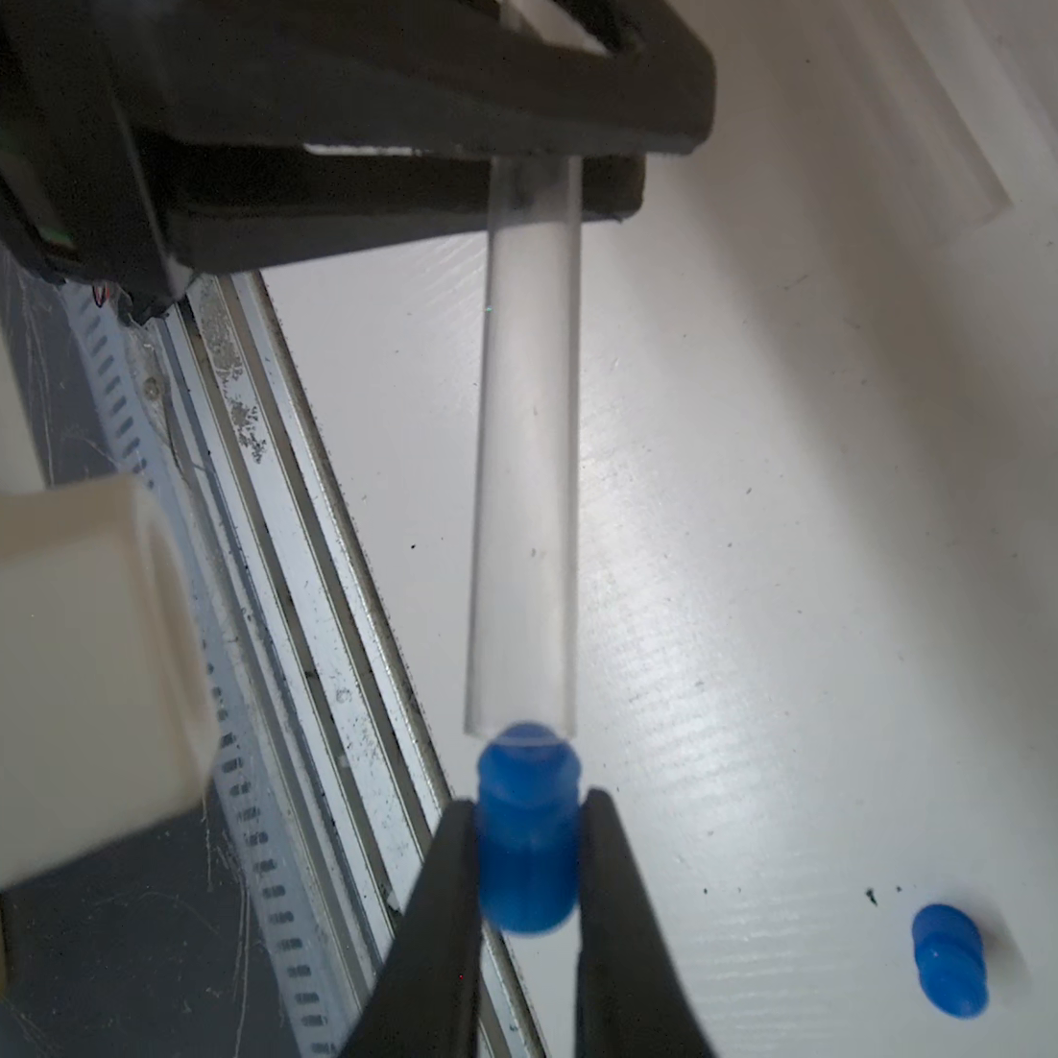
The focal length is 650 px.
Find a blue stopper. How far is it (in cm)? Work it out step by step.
Position in the image: (530, 763)
Opposite edges: (477, 827), (579, 828)
Apparent span = √((579 - 477)² + (828 - 827)²) = 102 px
Physical span ≈ 1.3 cm
Depth = focal length × physical span / apparent span = 650 × 1.3 / 102 = 8.3 cm
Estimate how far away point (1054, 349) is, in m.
0.151
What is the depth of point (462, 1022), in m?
0.066
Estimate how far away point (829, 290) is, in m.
0.172
